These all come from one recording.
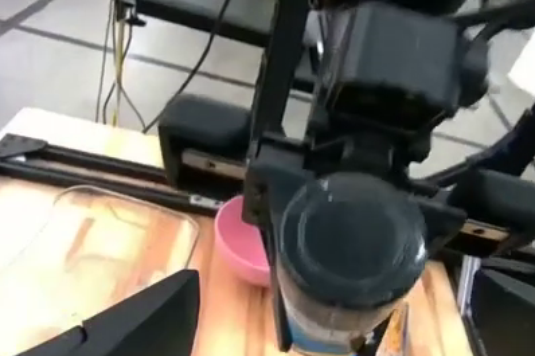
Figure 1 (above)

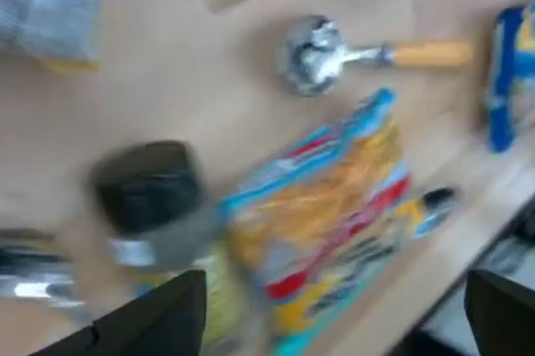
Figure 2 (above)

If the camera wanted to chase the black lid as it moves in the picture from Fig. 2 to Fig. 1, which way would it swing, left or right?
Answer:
Right.
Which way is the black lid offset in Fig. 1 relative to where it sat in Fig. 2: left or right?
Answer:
Right.
